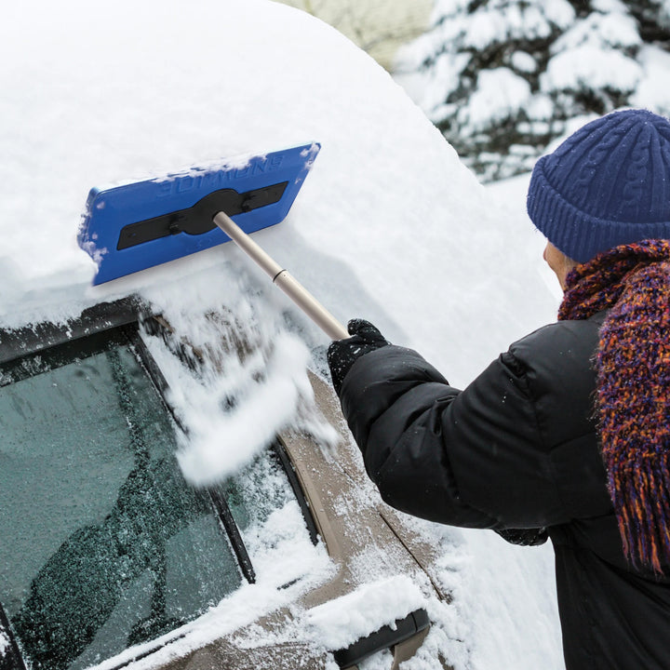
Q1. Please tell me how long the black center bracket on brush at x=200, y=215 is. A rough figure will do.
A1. 34 cm.

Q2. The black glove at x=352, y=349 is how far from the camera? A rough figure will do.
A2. 184 cm.

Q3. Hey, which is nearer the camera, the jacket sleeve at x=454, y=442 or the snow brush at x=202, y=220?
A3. The jacket sleeve.

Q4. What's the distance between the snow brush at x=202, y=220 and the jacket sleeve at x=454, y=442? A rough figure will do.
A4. 77 cm.

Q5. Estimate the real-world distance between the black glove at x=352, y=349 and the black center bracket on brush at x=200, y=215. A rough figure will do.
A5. 46 cm.

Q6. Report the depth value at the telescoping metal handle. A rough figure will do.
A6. 205 cm.

